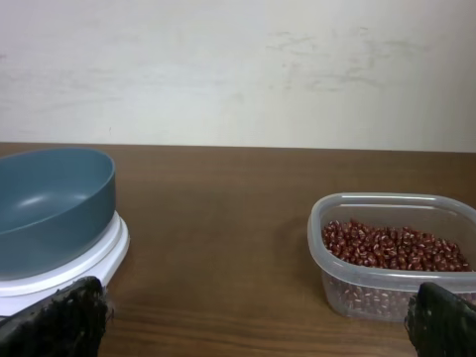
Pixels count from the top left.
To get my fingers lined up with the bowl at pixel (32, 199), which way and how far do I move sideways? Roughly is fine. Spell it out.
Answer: Left by twenty-seven centimetres
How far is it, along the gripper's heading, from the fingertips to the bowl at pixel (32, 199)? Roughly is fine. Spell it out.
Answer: Twenty-five centimetres
